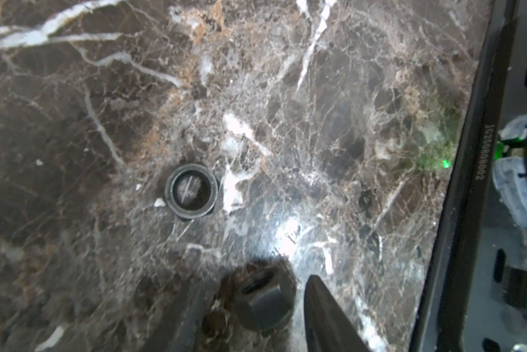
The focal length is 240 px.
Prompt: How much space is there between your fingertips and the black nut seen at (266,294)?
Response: Approx. 11 millimetres.

